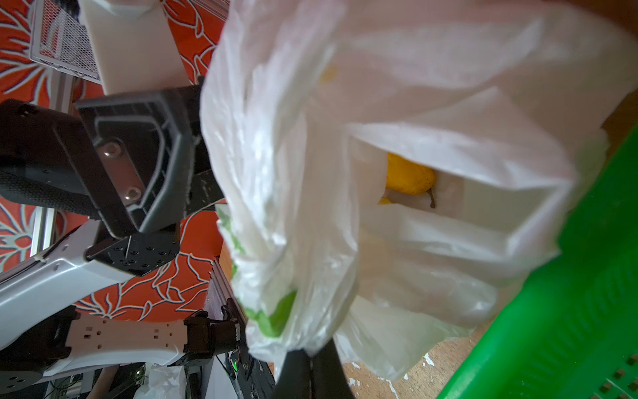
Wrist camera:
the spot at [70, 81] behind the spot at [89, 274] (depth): 27.1 centimeters
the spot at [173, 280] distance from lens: 74.8 centimeters
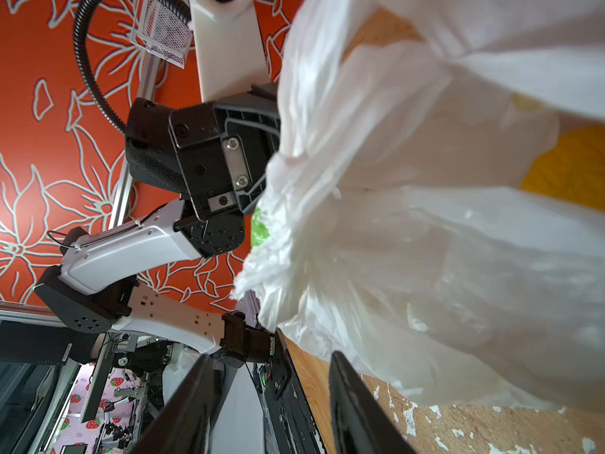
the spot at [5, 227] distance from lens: 54.7 centimeters
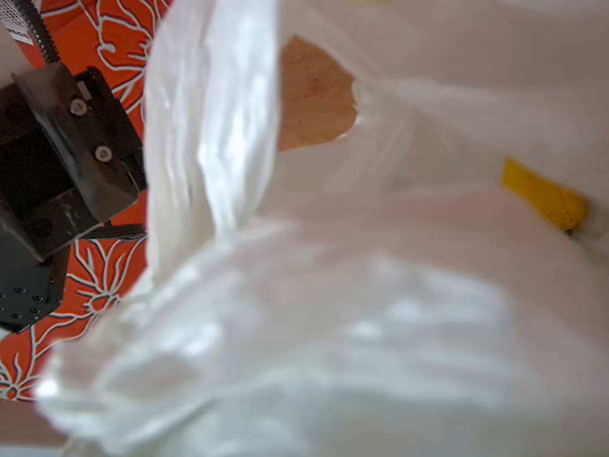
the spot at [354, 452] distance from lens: 6.9 centimeters
